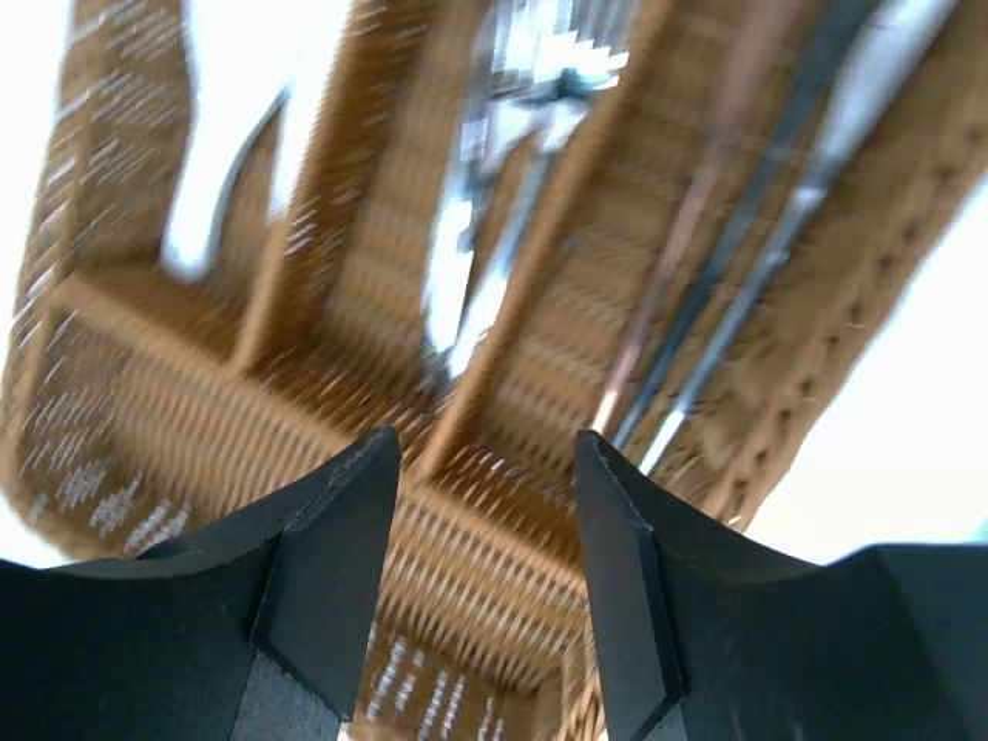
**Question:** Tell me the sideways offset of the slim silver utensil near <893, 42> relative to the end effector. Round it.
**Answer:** 14 cm to the right

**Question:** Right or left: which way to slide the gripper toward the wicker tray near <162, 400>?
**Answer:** left

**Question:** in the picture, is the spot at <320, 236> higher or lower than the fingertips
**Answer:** higher

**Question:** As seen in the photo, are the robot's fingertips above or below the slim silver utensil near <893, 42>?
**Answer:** below

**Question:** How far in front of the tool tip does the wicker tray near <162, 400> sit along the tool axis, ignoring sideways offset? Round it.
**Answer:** 10 cm

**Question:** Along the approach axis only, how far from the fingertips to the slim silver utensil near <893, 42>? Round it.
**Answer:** 13 cm

